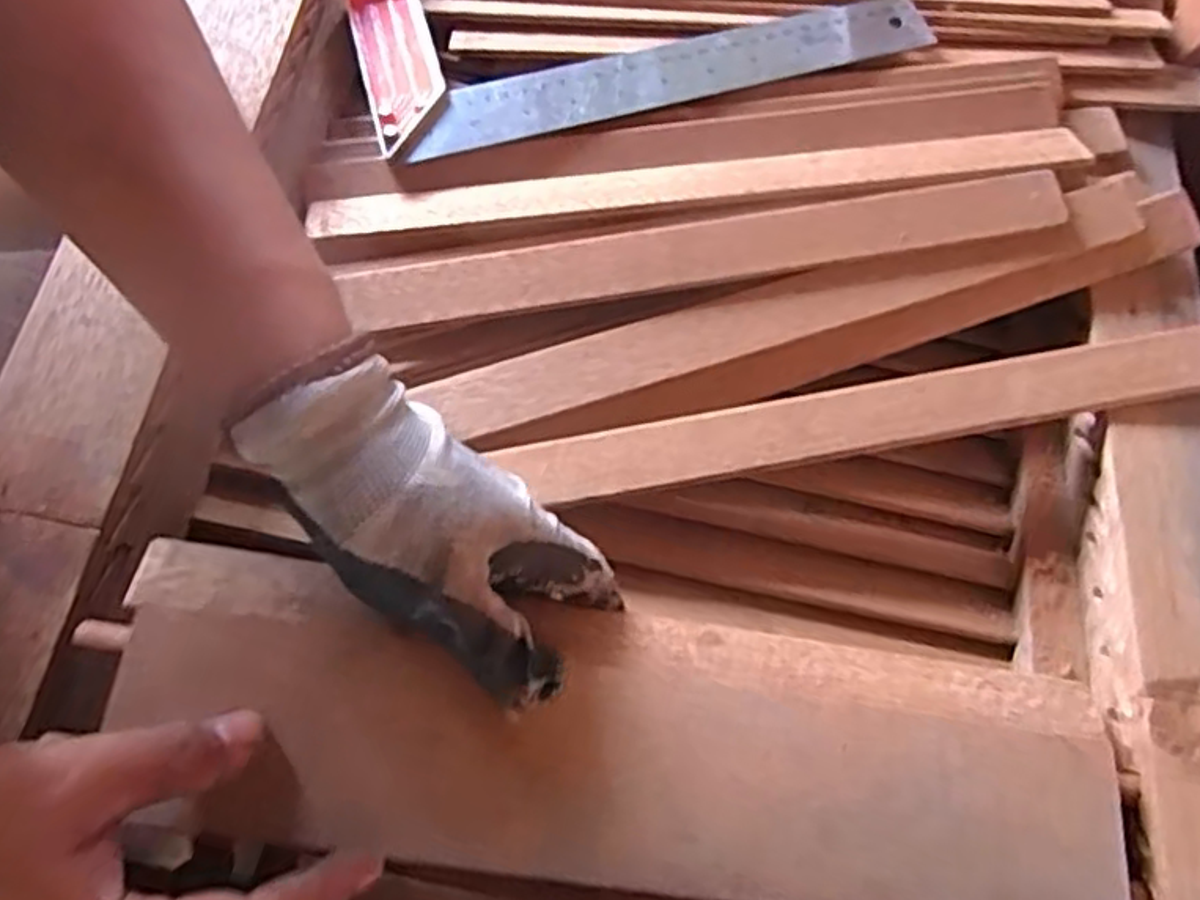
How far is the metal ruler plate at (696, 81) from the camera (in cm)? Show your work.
Endpoints: (419, 132), (926, 20)
Real size ≈ 27.8 cm
Size in the image = sqrt((926 - 419)^2 + (132 - 20)^2) = 519 px
Focal length ≈ 900 px
Depth = focal length * real size / size in the image = 900 * 27.8 / 519 = 48.2 cm
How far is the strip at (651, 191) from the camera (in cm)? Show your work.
Endpoints: (309, 226), (1081, 142)
Real size ≈ 38.8 cm
Size in the image = sqrt((1081 - 309)^2 + (226 - 142)^2) = 777 px
Depth = focal length * real size / size in the image = 900 * 38.8 / 777 = 44.9 cm
